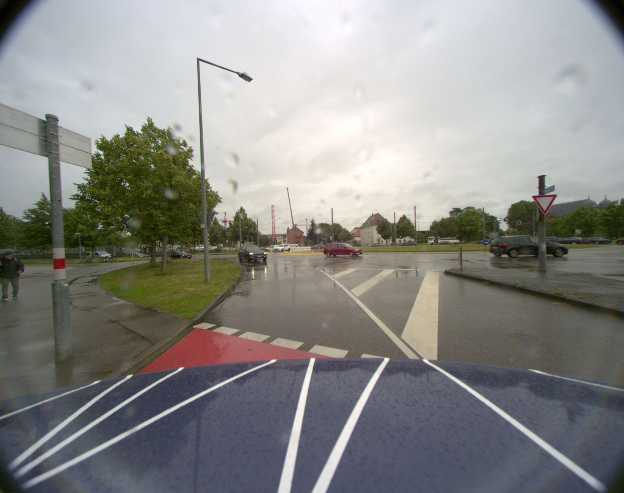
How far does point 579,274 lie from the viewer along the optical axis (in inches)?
371

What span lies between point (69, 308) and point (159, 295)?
2.23 m

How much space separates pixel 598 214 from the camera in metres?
46.9

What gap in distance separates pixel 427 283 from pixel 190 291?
902 centimetres

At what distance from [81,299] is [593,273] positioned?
20.3 m

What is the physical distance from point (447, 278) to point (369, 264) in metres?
6.78

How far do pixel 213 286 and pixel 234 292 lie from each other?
1.06 meters

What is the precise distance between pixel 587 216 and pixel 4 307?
93.8m

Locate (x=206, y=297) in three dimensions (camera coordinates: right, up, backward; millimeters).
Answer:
(-3473, -1591, -7150)

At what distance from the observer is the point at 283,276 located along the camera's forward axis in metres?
11.9

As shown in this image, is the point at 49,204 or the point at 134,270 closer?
the point at 134,270

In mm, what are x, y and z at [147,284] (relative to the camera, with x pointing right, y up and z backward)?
(-8116, -1738, -10728)

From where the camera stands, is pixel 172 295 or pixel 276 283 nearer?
pixel 172 295

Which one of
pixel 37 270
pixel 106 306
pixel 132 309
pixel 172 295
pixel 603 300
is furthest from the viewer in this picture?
pixel 172 295

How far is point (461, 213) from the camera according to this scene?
3037 inches

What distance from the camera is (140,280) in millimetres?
11939

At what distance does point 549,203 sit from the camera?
26.7 feet

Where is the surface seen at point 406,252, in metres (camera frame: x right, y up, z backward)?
(10.50, -0.43, -24.80)

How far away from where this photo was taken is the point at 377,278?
10.0m

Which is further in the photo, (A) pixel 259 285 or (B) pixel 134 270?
(B) pixel 134 270

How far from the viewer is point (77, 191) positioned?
16267 mm

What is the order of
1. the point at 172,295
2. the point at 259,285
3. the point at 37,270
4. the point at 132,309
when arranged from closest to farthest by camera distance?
the point at 37,270
the point at 132,309
the point at 172,295
the point at 259,285

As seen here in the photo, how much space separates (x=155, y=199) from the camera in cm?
1249
